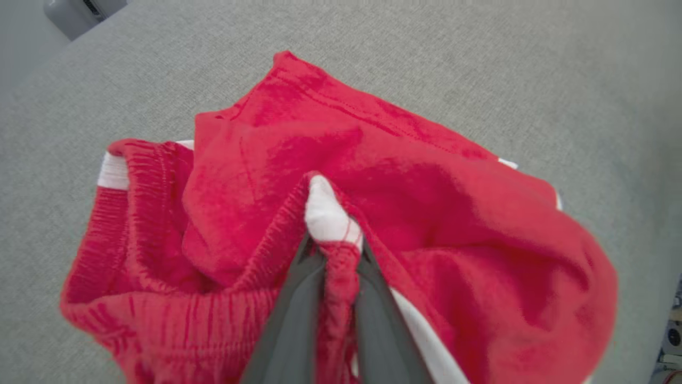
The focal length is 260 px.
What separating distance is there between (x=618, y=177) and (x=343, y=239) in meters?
0.202

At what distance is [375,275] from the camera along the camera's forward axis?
0.070m

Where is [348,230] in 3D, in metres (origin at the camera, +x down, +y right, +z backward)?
(0.013, 0.003, -0.077)

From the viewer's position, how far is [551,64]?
0.608 feet

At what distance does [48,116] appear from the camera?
0.525 feet

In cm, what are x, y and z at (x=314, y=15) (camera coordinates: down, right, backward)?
(-12.2, -1.8, -18.8)

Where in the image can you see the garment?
[425, 213]

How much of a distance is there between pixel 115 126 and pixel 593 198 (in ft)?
0.962

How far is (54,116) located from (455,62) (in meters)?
0.263

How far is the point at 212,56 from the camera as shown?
0.565 ft

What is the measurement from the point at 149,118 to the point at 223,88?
0.046 meters

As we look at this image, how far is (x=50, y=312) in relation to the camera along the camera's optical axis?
4.59 inches

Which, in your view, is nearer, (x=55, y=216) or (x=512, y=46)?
(x=55, y=216)

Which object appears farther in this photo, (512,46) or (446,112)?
(512,46)

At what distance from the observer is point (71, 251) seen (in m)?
0.126

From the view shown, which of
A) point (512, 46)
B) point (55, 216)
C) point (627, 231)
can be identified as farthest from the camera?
point (512, 46)

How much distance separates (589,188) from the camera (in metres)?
0.158

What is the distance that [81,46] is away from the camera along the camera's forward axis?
7.42 inches
